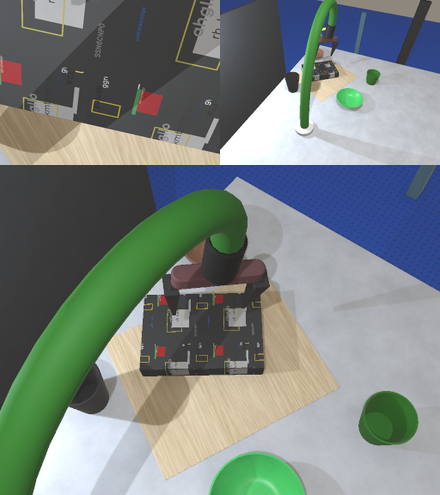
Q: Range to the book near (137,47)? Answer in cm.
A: 19.7
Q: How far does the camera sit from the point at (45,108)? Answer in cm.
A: 23.8
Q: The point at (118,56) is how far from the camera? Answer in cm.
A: 20.3
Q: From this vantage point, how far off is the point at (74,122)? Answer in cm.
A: 28.9
